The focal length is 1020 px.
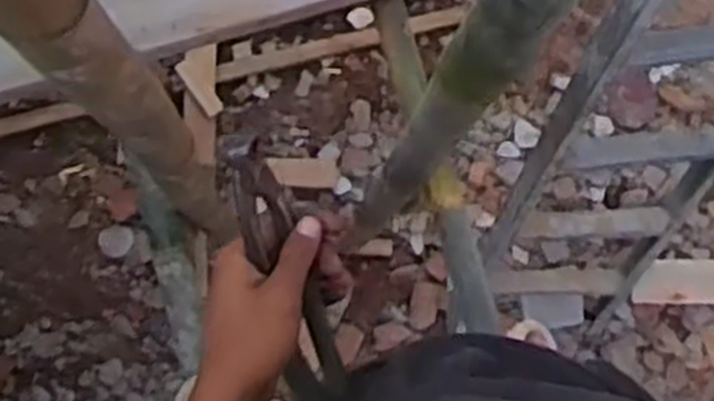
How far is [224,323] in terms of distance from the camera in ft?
1.940

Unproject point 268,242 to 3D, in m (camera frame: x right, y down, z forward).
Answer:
(-0.053, 0.025, 0.607)

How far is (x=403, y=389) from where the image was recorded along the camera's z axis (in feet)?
2.078

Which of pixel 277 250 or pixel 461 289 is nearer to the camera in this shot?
pixel 277 250

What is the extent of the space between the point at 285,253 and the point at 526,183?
5.802ft

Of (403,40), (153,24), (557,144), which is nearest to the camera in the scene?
(153,24)

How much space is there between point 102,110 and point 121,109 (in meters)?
0.020

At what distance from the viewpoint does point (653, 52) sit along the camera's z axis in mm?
2101

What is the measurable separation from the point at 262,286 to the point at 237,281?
0.049 feet

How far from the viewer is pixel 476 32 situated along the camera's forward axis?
80.8 centimetres

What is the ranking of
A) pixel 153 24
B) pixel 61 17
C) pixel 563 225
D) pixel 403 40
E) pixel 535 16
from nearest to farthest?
pixel 61 17
pixel 535 16
pixel 153 24
pixel 403 40
pixel 563 225

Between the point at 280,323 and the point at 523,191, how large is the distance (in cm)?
183.6

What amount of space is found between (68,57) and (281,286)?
0.207m

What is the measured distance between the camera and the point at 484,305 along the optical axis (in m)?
1.550

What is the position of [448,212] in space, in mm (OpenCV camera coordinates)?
(145, 19, 1611)

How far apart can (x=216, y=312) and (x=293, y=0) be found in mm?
956

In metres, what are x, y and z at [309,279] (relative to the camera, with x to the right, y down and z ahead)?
(-0.029, 0.049, 0.628)

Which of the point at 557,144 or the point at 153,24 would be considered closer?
the point at 153,24

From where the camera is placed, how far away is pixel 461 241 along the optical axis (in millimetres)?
1579

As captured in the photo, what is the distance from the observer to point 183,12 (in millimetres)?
1466

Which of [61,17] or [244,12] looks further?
[244,12]

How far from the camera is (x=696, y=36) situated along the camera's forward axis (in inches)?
80.29

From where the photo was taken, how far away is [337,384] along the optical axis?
666mm
